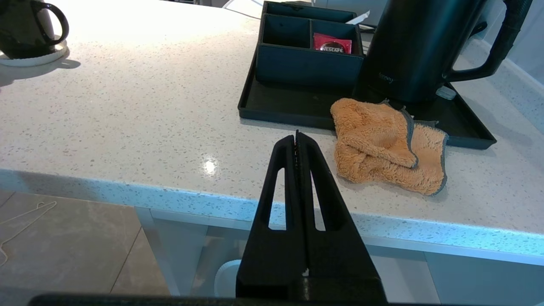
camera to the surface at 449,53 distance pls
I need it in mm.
about 372 mm
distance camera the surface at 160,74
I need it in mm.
about 416 mm
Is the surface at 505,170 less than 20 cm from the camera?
no
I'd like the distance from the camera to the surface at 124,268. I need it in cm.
about 103.2 cm
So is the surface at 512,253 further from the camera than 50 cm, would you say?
no
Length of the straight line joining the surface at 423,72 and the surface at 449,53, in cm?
about 3.9 cm
